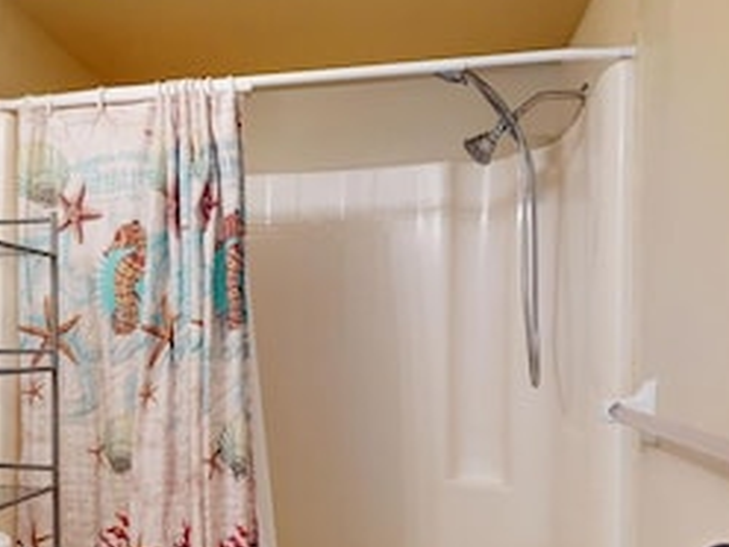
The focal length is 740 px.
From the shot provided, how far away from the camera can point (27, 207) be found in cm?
171

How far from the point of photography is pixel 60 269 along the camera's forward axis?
1.65m

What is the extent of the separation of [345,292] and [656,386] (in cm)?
124

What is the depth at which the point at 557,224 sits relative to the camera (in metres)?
2.20

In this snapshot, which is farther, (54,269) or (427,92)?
(427,92)

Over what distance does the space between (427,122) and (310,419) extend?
3.41 ft

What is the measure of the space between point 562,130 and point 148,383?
1.34 m

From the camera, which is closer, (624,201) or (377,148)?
(624,201)

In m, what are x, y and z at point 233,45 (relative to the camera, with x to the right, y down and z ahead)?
(-0.39, -0.64, 2.16)

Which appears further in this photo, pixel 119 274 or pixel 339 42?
pixel 339 42

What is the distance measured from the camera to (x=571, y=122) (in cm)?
213

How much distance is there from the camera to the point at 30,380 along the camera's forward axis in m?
1.65

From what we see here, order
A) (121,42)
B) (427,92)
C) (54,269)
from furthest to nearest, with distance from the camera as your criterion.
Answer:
(427,92) > (121,42) > (54,269)

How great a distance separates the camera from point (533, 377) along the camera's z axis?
2.02 meters

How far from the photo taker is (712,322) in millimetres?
1088

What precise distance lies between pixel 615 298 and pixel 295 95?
132 centimetres

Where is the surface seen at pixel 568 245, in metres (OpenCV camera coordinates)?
(0.52, -0.06, 2.08)

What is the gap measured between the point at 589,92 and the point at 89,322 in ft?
4.22

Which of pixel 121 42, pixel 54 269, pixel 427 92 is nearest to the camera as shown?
pixel 54 269

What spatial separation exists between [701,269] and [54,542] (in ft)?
4.34

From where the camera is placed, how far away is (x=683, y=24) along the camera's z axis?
129 cm

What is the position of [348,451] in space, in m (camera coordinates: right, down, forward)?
(-0.06, 0.59, 2.41)

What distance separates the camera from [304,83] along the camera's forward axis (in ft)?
5.55
